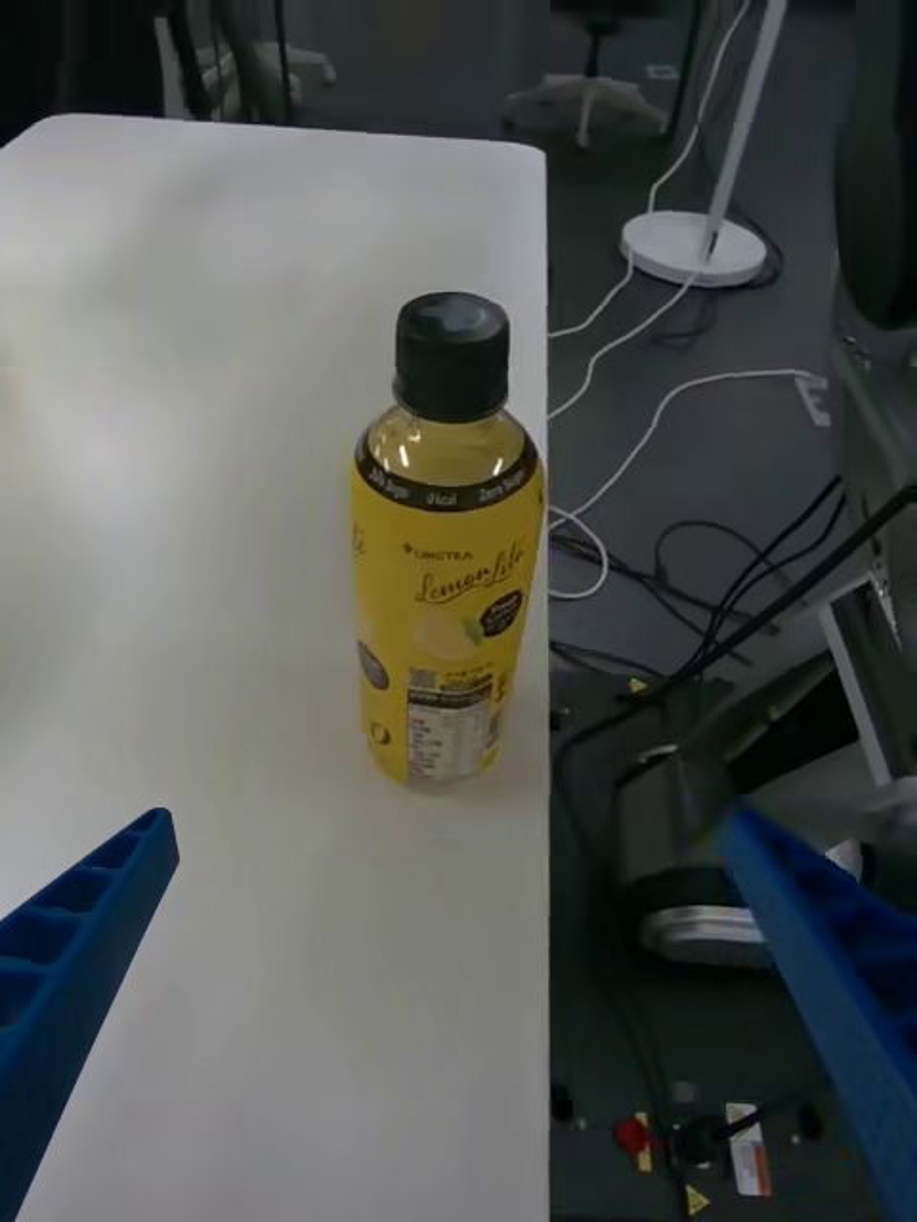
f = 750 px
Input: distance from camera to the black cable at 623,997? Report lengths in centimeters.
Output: approximately 75 centimetres
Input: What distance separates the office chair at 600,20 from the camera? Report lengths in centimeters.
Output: approximately 264 centimetres
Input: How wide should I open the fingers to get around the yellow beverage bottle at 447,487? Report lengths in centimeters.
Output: approximately 6 centimetres
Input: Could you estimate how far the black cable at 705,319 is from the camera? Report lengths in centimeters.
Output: approximately 214 centimetres
